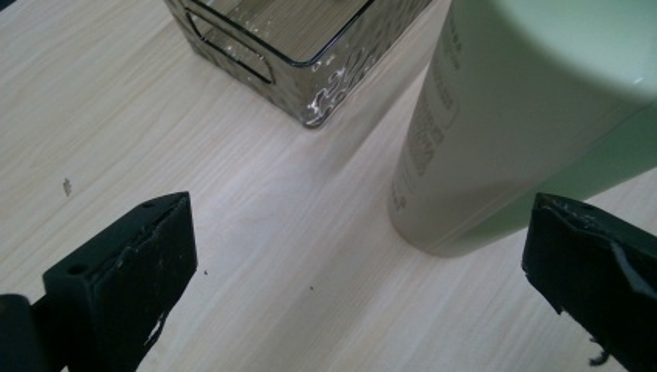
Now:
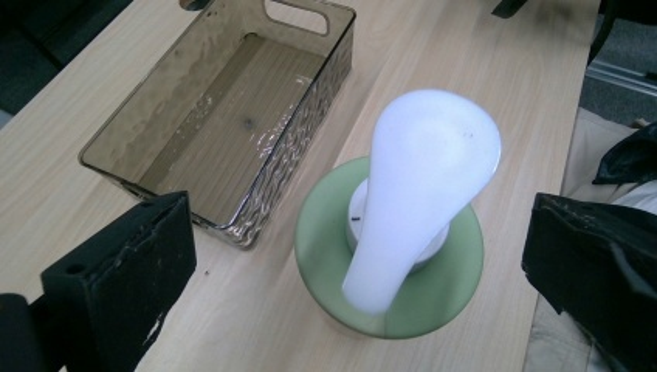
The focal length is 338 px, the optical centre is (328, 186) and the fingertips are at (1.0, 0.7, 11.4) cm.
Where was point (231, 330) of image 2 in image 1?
[278, 211]
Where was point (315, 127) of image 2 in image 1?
[419, 8]
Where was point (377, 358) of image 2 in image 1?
[452, 280]
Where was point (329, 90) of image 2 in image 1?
out of view
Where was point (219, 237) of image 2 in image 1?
[283, 106]
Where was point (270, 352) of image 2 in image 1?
[319, 244]
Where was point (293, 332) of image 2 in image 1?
[351, 229]
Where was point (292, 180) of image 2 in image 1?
[379, 63]
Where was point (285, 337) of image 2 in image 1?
[341, 232]
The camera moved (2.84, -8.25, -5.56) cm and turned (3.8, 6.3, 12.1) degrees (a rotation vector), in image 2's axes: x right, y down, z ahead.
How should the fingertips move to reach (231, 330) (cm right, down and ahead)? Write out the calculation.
Same point in image 1: (278, 211)
Lens distortion: small
Corrected for the turn = (278, 211) rotated by (-3.8, -6.3, -12.1) degrees = (248, 249)
Shift in y = 249 - 330 = -81 px
Pixels from centre = 249 - 186 = 63 px
Depth = (focal length * move down - pixels from centre * move ahead) / shift = (338 * (-8.25) - 63 * (-5.56)) / (-81) = (-2788.5 - (-350.28)) / (-81) = -2438.22 / (-81) = 30.1 cm
Right of the camera: about -8.7 cm
Down from the camera: about 13.0 cm
Offset = (right, down, depth) - fingertips = (-8.7, 13.0, 30.1) - (1.0, 0.7, 11.4) = (-9.7, 12.3, 18.7) cm
Between the fingers? no
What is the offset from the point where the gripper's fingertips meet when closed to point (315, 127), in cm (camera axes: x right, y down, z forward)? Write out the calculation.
Same point in image 1: (419, 8)
Lens distortion: small
Corrected for the turn = (419, 8) rotated by (-3.8, -6.3, -12.1) degrees = (343, 28)
Shift in y = 28 - 127 = -99 px
Pixels from centre = 28 - 186 = -158 px
Depth = (focal length * move down - pixels from centre * move ahead) / shift = (338 * (-8.25) - (-158) * (-5.56)) / (-99) = (-2788.5 - 878.48) / (-99) = -3666.98 / (-99) = 37.0 cm
Right of the camera = (x - centre x) * depth / focal length = (315 - 328) * 37.0 / 338 = -1.4 cm
Down from the camera = (y - centre y) * depth / focal length = (127 - 186) * 37.0 / 338 = -6.5 cm
Offset = (right, down, depth) - fingertips = (-1.4, -6.5, 37.0) - (1.0, 0.7, 11.4) = (-2.4, -7.2, 25.6) cm
Between the fingers? no
